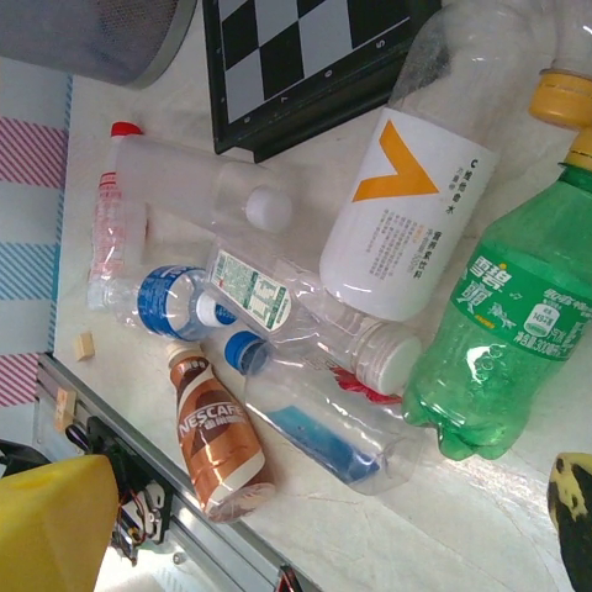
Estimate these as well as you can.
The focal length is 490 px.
<question>With pixel x growing to the right, is the green bottle at (514,320)'s x-coordinate smaller or larger than the gripper's in the camera image?</question>
<answer>larger</answer>
<question>If you slide a card upward over the picture from the bottom, which of the green bottle at (514,320) or the blue-labelled bottle at (318,426) disappears later?</question>
<answer>the green bottle</answer>
<question>Would cropping away the right half of the photo leave the white bottle at (411,210) in it?</question>
<answer>no</answer>
<question>If someone wrongly assumed the Nescafe bottle at (216,438) and the white bottle at (411,210) were equally far from the camera, would they underestimate or overestimate how big the white bottle at (411,210) is compared with the Nescafe bottle at (216,438)?</question>
<answer>overestimate</answer>
<question>If the robot must leave behind whichever item appears nearer the bottom of the photo, which of the white bottle at (411,210) or the green bottle at (514,320) does it take?</question>
<answer>the white bottle</answer>
<question>Relative to the gripper, which way, right or left in the camera view, is the Nescafe bottle at (216,438)'s sideways misalignment?</question>
<answer>left</answer>
